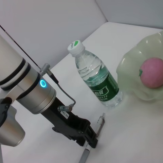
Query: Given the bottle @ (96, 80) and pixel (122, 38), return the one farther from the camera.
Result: Looks like pixel (122, 38).
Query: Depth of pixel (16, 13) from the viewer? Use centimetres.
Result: About 78.0cm.
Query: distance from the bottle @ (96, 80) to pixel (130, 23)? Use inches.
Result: I'd say 15.3in.
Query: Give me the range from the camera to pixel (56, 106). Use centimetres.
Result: The depth is 36.3cm.
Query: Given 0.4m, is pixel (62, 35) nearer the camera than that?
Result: no
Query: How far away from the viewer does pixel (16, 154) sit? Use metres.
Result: Estimated at 0.577m.
